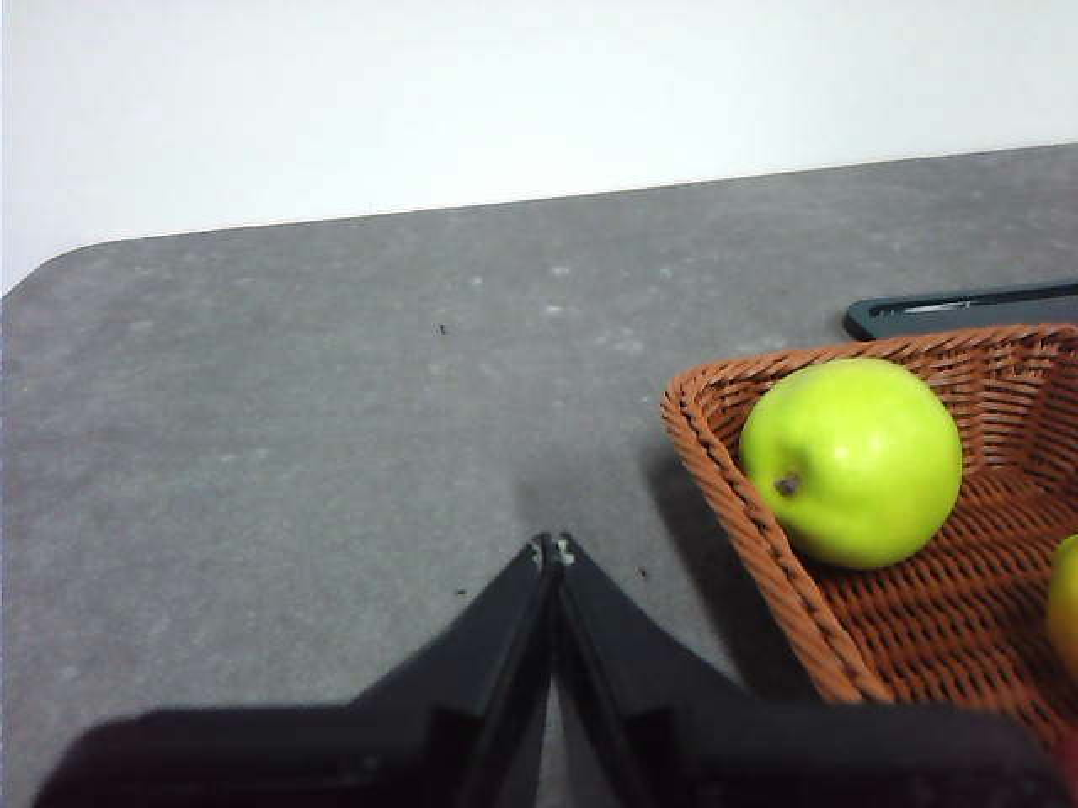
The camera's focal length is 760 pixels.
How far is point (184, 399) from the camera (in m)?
0.452
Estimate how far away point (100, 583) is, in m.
0.320
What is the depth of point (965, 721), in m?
0.056
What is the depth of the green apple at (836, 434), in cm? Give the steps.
Actual size ≈ 7.3 cm
Endpoints: (787, 375), (928, 543)
Size in pixels = √((928 − 787)² + (543 − 375)²) = 219 px
Distance = focal length × actual size ÷ size in pixels = 760 × 7.3 ÷ 219 = 25.3 cm
